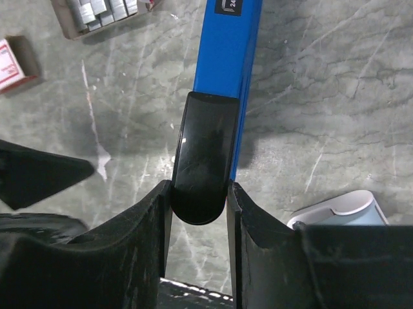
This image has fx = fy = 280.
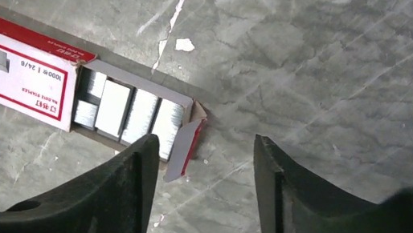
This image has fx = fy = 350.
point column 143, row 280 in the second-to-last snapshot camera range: 8.7 cm
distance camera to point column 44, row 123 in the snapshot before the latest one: 29.0 cm
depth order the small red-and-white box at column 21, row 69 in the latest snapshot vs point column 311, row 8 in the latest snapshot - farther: The small red-and-white box at column 21, row 69 in the latest snapshot
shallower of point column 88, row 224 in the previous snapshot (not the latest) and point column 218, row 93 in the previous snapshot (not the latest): Point column 218, row 93 in the previous snapshot (not the latest)
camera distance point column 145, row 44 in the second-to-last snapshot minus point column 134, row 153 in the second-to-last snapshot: -4.0 cm
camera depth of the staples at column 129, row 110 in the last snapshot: 17.5 cm
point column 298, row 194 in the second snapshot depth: 8.1 cm
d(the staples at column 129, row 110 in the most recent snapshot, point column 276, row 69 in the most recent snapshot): 7.4 cm
